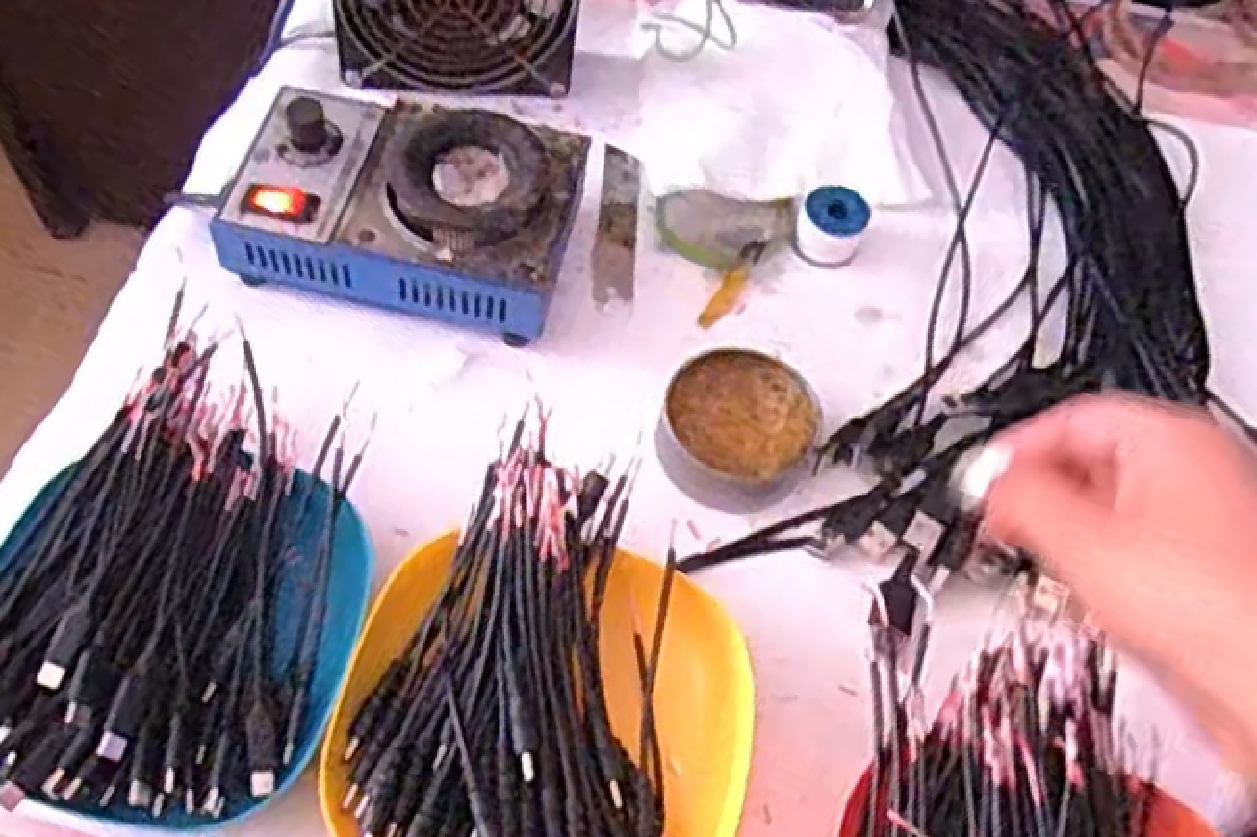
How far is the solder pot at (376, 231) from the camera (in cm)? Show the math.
Edges: (212, 202), (557, 281)
Real size ≈ 16.0 cm
Size in the image = sqrt((557 - 212)^2 + (281 - 202)^2) = 354 px
Focal length ≈ 1130 px
Depth = focal length * real size / size in the image = 1130 * 16.0 / 354 = 51.1 cm
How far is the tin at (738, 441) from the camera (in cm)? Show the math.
Edges: (656, 431), (821, 431)
Real size ≈ 6.9 cm
Size in the image = 821 - 656 = 165 px
Depth = focal length * real size / size in the image = 1130 * 6.9 / 165 = 47.3 cm
